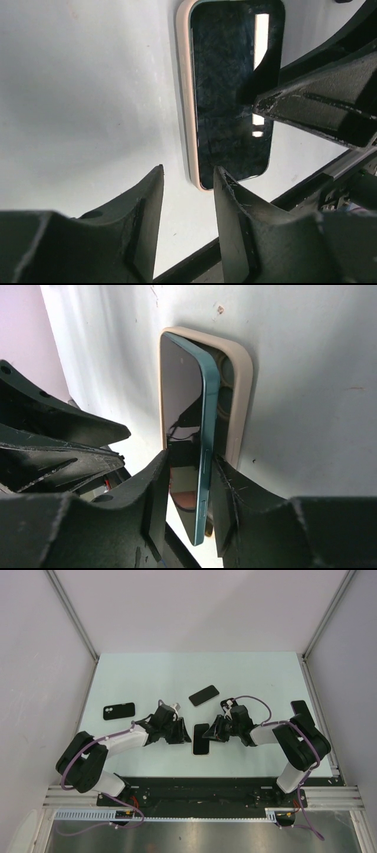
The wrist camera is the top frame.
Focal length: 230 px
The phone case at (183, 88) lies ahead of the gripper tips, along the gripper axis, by 5cm.
